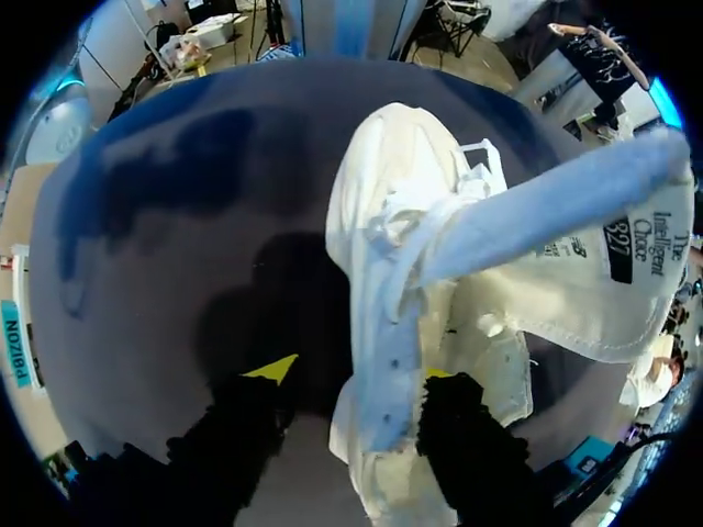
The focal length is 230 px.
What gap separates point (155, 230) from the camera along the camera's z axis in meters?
0.159

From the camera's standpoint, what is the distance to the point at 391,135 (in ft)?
0.361

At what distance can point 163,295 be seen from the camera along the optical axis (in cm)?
15.7

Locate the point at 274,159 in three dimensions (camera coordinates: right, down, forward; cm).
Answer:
(-6.2, -9.0, 17.0)

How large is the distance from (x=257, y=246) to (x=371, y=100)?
0.173 meters

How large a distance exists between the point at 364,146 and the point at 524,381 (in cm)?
13.3

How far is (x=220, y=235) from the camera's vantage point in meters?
0.164

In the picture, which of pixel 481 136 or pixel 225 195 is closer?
pixel 225 195

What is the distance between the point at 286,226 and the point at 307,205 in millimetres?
22

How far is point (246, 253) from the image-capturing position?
16.5 cm

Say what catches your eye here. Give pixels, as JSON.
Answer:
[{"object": "shoe", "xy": [395, 186]}]

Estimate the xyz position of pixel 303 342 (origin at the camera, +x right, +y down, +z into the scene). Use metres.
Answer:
(-0.034, 0.054, 0.165)

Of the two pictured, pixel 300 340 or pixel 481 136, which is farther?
pixel 481 136

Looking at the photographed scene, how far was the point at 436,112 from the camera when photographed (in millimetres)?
187

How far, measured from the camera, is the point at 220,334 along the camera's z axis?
160 mm

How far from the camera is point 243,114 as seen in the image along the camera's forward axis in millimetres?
170

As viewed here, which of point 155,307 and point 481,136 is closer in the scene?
point 155,307

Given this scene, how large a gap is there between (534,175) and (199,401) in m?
0.430
